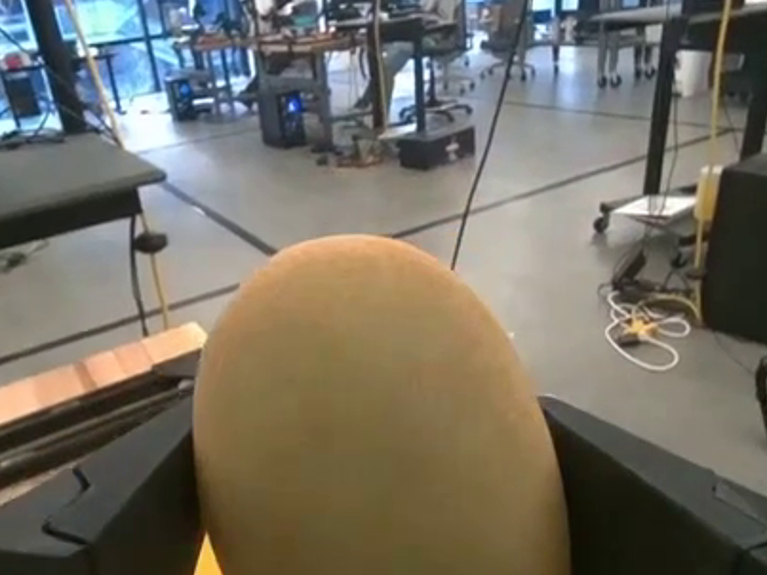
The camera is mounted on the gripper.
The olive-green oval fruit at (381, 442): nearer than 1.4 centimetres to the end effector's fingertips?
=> No
